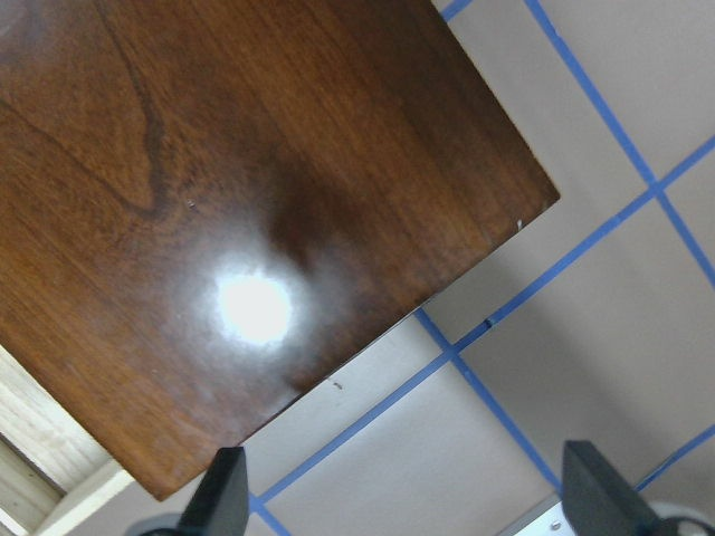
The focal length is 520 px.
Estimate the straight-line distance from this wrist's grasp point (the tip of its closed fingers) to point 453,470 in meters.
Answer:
0.392

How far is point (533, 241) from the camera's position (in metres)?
0.480

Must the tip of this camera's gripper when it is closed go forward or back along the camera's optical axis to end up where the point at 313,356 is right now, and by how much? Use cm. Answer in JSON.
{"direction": "forward", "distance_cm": 10.2}

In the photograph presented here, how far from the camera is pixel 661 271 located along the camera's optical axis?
49.5cm

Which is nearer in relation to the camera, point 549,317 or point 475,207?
point 475,207

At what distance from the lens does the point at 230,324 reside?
256 millimetres

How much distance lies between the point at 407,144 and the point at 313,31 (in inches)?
2.59

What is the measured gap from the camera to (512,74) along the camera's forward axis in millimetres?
452

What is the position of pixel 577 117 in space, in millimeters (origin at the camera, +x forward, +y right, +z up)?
(463, 193, 136)

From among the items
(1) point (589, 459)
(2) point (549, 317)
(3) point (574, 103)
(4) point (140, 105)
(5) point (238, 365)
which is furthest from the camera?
(2) point (549, 317)

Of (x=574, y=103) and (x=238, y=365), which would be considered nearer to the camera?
(x=238, y=365)

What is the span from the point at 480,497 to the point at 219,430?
0.355m

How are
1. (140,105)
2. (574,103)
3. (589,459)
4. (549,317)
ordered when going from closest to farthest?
(589,459) < (140,105) < (574,103) < (549,317)

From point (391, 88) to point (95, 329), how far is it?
0.599ft

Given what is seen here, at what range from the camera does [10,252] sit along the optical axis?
0.793ft

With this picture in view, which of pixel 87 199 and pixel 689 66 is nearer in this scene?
pixel 87 199

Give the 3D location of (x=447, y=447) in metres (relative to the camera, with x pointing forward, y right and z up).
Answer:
(0.511, 0.086, -0.175)

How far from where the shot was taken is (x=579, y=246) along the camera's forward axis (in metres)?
0.485

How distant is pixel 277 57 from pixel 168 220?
91 mm

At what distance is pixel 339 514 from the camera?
51.6 cm

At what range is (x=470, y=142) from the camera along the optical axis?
0.810 feet

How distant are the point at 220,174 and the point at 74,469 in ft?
0.837

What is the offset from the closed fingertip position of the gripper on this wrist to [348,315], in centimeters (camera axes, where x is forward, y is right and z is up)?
(9.9, -1.9, 3.5)

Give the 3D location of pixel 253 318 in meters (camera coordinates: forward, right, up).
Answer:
(0.256, -0.053, -0.024)

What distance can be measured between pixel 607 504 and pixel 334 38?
0.208 meters

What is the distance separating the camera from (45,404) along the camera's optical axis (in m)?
0.349

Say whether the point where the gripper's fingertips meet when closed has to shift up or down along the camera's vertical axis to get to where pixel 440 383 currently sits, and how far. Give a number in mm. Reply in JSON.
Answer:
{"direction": "down", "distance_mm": 52}
